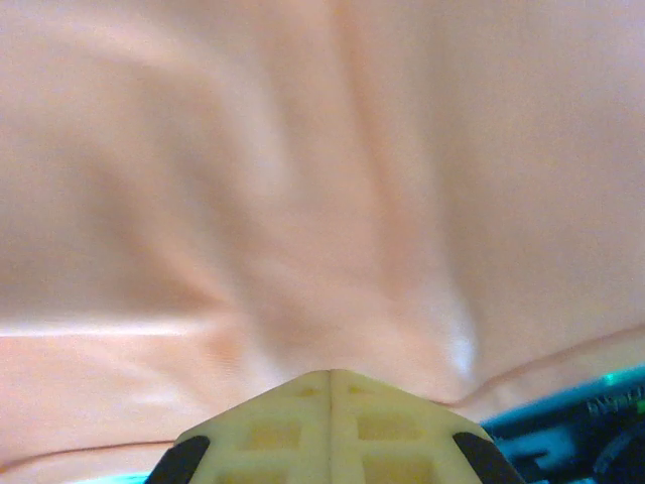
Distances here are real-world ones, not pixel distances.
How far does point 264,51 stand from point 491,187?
0.092 metres

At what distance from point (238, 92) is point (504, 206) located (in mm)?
104

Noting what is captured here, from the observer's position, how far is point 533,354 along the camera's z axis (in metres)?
0.172

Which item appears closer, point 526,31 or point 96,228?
point 526,31

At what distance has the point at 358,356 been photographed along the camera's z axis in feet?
0.556

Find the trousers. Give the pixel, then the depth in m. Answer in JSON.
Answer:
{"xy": [302, 151], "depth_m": 0.137}

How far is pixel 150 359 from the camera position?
16.7 cm

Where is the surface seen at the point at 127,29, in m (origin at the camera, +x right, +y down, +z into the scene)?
(-0.062, -0.066, 0.122)

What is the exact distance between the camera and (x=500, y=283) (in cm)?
15.9

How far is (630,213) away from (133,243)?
189 millimetres

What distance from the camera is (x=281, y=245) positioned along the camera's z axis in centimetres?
15.0

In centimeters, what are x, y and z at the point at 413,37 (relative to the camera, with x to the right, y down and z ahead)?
(2.8, -6.5, 12.5)

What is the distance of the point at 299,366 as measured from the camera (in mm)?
171

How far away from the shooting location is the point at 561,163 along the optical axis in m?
0.141

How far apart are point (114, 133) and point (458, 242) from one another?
130 mm

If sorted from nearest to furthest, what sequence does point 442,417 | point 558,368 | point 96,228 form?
point 442,417, point 96,228, point 558,368

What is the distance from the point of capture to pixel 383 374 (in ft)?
0.570

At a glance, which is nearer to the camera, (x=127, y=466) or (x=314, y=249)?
(x=314, y=249)
